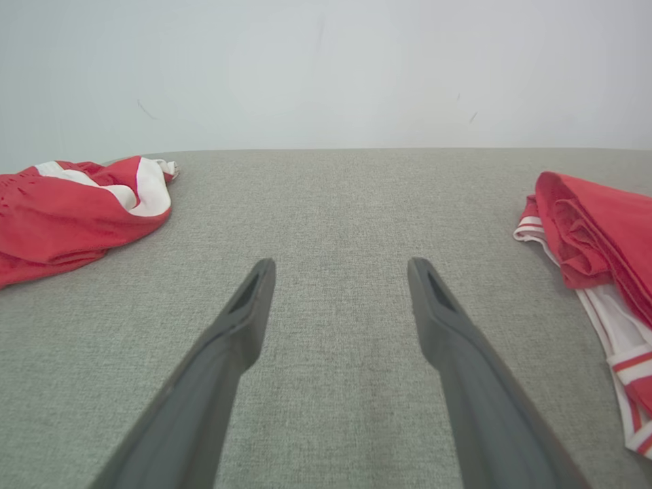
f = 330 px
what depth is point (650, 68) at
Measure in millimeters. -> Approximately 525 millimeters.
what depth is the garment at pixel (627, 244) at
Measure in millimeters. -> Approximately 183 millimeters.
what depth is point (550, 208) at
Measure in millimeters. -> Approximately 234 millimeters.
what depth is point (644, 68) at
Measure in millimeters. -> Approximately 526 millimeters.
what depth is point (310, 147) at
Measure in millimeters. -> Approximately 625 millimeters.
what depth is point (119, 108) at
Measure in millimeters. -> Approximately 602 millimeters.
